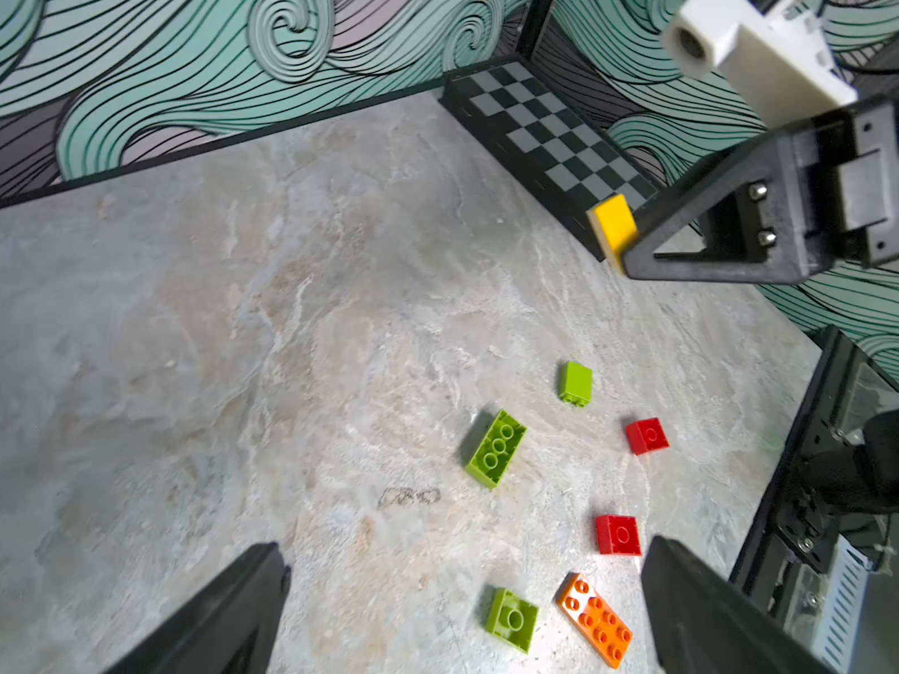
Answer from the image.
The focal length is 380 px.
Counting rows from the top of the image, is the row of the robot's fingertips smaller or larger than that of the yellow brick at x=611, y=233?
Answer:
larger
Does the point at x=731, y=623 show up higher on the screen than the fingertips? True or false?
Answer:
false
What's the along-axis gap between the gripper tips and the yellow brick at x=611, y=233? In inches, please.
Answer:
6.5 inches
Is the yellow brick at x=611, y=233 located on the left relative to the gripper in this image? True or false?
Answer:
false
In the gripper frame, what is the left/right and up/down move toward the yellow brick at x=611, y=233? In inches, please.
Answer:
3.5 inches to the right; 1.6 inches up
